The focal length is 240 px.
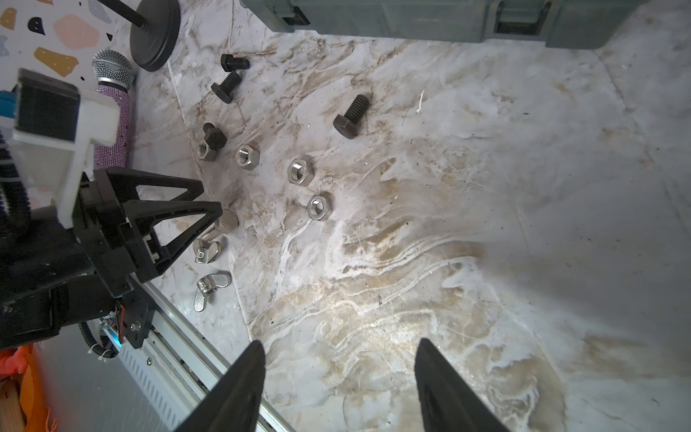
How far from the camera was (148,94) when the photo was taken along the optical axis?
1.285ft

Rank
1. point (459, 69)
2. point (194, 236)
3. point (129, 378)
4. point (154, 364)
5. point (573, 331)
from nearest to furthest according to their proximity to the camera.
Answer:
point (573, 331) < point (459, 69) < point (194, 236) < point (154, 364) < point (129, 378)

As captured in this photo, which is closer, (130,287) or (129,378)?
(130,287)

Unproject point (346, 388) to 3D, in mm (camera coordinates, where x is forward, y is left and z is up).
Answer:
(215, -5, -144)

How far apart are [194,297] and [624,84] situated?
43.5 centimetres

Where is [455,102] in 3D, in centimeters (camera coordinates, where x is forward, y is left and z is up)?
(18.8, -9.0, 8.2)

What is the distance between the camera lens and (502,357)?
0.545ft

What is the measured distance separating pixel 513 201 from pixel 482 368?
11.2 cm

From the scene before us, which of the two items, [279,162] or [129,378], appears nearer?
[279,162]

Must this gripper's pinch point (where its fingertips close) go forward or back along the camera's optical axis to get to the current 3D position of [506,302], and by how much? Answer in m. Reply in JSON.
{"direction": "forward", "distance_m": 0.072}

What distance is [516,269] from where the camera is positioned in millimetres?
166

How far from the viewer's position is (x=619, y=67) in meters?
0.148

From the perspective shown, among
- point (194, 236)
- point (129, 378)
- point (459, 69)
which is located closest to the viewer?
point (459, 69)

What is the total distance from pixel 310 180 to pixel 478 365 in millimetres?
196

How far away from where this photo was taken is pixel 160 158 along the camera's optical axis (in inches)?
14.40

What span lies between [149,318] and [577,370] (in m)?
0.468

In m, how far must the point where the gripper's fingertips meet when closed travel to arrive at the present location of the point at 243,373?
0.037

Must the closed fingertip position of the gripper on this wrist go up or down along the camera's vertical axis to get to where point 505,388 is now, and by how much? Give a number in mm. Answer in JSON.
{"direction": "down", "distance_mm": 60}

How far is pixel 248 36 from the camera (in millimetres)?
296

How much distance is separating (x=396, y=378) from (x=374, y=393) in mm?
24

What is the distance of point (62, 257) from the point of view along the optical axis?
17.9 cm

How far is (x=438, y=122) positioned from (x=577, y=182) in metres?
0.096

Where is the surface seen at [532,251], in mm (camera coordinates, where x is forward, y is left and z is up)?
(162, -129, -23)

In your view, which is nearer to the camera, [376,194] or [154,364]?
[376,194]

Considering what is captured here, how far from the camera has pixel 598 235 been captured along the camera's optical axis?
0.148 meters

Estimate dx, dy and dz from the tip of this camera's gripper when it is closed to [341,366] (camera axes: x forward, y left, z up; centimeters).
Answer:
(12.3, 0.0, -7.7)

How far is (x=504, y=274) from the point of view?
16.8 centimetres
